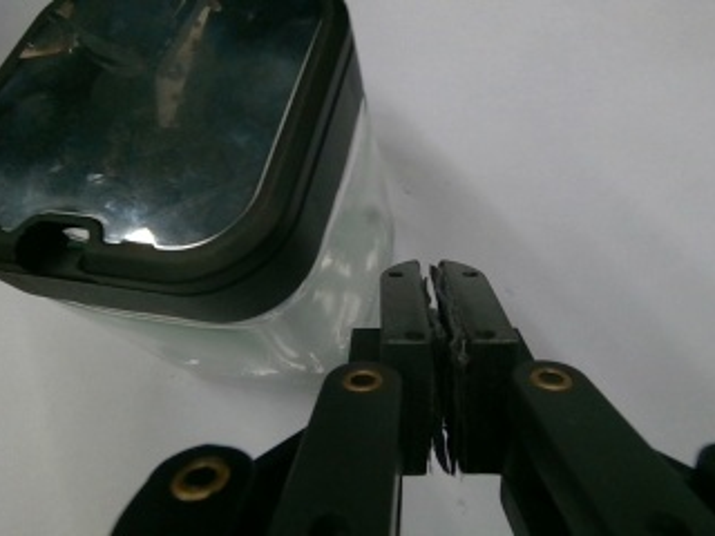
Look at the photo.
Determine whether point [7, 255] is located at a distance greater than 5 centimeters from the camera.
Yep
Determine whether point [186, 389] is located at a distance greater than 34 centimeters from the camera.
Nope
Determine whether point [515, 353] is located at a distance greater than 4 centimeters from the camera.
Yep
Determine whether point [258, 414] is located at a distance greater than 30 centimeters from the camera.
Nope
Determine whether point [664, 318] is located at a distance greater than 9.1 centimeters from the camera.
Yep
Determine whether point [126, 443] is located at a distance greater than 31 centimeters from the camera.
Nope
